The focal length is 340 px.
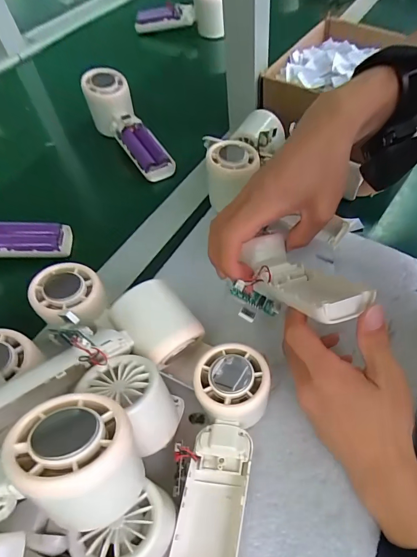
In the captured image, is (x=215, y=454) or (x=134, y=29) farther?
(x=134, y=29)

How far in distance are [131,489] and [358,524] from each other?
0.164 m

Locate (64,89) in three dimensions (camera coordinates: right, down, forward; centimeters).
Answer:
(-24.1, -30.5, 79.3)

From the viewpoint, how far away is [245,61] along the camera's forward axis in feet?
2.178

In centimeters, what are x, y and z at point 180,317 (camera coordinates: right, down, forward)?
(-1.8, 3.6, 26.2)

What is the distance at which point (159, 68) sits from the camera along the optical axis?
0.819 meters

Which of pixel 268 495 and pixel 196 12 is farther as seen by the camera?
pixel 196 12

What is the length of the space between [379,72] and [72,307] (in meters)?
0.299

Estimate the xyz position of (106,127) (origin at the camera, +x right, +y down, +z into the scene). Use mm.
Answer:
(-123, -177, 557)

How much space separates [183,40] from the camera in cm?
78.2

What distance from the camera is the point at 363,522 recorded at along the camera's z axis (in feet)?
0.625

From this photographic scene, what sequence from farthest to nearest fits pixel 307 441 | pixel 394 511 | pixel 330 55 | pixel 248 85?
pixel 248 85 > pixel 330 55 > pixel 307 441 > pixel 394 511

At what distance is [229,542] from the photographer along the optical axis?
7.41 inches

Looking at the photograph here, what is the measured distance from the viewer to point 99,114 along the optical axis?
0.547 meters

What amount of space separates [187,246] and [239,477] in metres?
0.253

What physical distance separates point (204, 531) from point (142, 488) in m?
0.059

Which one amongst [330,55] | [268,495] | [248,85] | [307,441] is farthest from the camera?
[248,85]

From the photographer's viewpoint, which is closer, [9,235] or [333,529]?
[333,529]

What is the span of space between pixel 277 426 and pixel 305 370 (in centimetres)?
6.8

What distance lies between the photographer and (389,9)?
90.8cm

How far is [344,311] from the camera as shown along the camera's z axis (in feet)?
0.630

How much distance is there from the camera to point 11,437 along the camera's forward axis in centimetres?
16.4

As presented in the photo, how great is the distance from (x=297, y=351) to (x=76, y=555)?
179 mm
